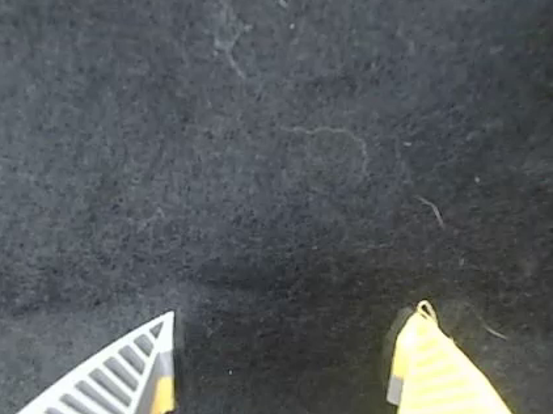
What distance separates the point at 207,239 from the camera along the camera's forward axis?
0.404 ft

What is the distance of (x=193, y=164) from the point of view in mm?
119

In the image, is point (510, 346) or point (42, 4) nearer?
point (42, 4)

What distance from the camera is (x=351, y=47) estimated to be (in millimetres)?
114

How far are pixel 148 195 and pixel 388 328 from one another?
0.190 feet

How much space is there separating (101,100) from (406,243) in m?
0.067

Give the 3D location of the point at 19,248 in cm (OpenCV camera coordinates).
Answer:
(-5.5, 0.9, 12.3)

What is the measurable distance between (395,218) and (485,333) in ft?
0.107

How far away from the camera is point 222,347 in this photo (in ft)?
0.425

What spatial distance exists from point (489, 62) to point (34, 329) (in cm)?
10.8

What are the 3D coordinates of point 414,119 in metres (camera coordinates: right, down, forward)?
(0.026, -0.016, 0.118)

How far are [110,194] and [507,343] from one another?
89 mm

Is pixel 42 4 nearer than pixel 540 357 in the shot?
Yes

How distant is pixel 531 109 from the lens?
118 mm

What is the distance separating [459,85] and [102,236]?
7.6 cm

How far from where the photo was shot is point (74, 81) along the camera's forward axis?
0.373 feet

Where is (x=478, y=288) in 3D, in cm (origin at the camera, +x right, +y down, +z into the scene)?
(4.1, 1.7, 12.8)

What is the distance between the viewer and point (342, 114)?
0.117 meters

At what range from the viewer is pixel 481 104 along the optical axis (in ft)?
0.387

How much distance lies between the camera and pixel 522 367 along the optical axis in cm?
13.3
